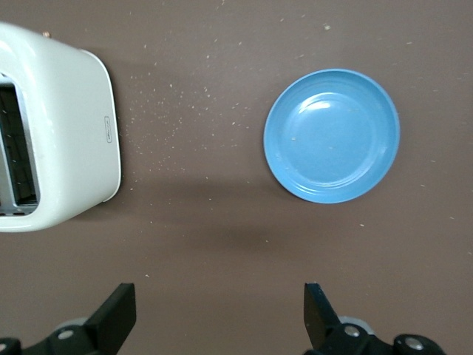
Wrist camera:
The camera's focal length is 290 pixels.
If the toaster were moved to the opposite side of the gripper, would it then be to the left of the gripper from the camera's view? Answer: no
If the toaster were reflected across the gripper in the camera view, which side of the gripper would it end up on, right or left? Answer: right
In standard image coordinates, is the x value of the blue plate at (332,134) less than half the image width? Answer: no
